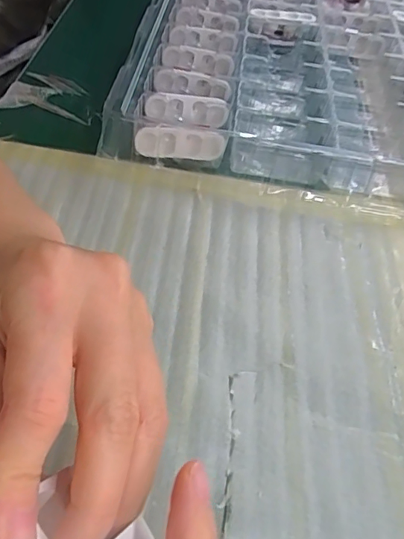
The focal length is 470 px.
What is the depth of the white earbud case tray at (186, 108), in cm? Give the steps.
Opposite edges: (144, 106), (228, 115)
Physical size: about 6.6 cm
Apparent size = sqrt((228 - 144)^2 + (115 - 106)^2) = 84 px
Distance from the camera = focal length * physical size / apparent size = 470 * 6.6 / 84 = 36.9 cm
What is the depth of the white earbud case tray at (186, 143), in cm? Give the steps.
Opposite edges: (134, 140), (225, 147)
Physical size: about 6.6 cm
Apparent size = sqrt((225 - 134)^2 + (147 - 140)^2) = 91 px
Distance from the camera = focal length * physical size / apparent size = 470 * 6.6 / 91 = 34.1 cm
